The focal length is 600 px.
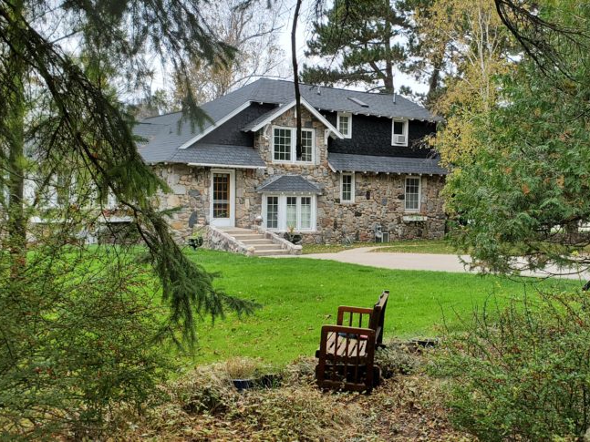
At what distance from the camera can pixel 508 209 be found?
6.35m

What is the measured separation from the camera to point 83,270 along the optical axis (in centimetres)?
381

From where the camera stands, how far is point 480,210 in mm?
6623

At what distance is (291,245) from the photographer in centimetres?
1776

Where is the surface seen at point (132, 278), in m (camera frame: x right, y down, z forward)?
(-1.03, 0.37, 3.95)

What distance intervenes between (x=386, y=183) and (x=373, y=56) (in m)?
18.0

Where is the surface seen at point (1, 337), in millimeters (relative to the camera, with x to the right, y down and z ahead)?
(-1401, 560, 3003)

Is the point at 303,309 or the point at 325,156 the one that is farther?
the point at 325,156

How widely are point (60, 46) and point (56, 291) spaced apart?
177cm

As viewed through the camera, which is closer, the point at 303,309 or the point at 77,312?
the point at 77,312

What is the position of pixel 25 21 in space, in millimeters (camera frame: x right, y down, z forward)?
(-1710, -1277, 3990)

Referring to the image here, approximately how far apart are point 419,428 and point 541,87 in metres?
3.91

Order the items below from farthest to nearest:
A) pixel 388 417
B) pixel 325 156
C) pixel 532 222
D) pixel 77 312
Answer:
1. pixel 325 156
2. pixel 532 222
3. pixel 388 417
4. pixel 77 312

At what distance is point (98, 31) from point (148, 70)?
416 millimetres

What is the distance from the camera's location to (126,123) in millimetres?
4560

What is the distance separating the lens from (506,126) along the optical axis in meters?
6.78

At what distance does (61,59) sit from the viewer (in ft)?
13.9

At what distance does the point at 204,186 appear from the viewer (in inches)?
762

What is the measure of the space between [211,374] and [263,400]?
2.18 ft

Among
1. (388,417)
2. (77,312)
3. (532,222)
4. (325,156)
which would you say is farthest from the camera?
(325,156)

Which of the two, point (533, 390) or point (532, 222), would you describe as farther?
point (532, 222)

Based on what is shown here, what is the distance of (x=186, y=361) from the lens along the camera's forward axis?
5346 millimetres

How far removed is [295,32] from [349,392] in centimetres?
298
